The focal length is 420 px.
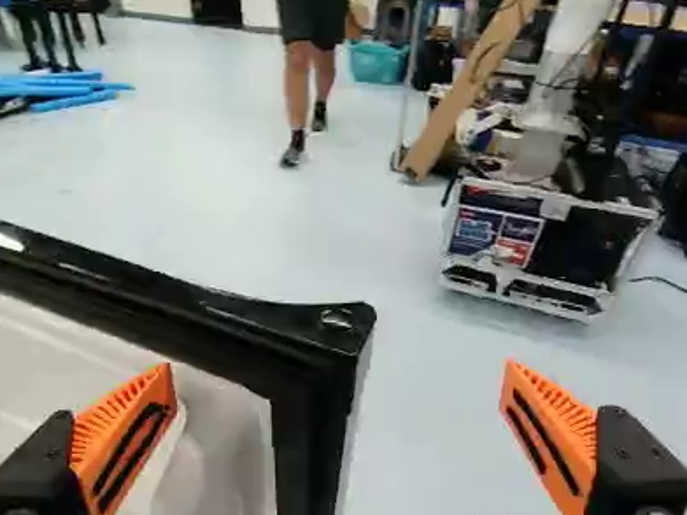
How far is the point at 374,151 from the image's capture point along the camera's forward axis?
266.0 cm

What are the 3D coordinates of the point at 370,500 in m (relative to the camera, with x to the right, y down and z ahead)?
(0.059, 0.520, 0.859)

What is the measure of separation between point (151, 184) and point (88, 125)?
1.102 m

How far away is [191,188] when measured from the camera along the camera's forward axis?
2035mm

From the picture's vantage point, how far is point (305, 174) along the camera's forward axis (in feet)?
7.493

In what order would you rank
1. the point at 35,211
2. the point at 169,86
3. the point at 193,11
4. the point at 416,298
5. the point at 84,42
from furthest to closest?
the point at 193,11 > the point at 84,42 > the point at 169,86 > the point at 35,211 > the point at 416,298

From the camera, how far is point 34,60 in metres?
3.295

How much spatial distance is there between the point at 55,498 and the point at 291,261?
148.9 centimetres

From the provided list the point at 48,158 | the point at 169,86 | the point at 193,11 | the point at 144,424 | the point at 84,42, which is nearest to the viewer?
the point at 144,424

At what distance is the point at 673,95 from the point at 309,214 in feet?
5.687

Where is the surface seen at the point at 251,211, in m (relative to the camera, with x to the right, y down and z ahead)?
(-0.414, -0.205, 1.889)

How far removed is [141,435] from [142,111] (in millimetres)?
3344

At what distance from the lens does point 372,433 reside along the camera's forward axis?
1.001 m

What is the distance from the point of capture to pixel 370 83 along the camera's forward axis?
427.9cm

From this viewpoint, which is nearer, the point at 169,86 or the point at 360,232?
the point at 360,232

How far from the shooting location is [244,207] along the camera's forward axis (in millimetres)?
1912

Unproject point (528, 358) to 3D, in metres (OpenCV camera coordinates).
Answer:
(0.563, 0.309, 1.260)

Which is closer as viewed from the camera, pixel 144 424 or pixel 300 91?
pixel 144 424

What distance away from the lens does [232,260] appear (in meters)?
1.563

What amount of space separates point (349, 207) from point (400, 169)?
51.5 centimetres

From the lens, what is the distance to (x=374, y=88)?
410.9 centimetres

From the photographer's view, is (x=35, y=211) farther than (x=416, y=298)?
Yes

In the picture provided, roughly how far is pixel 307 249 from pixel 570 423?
1.552 m
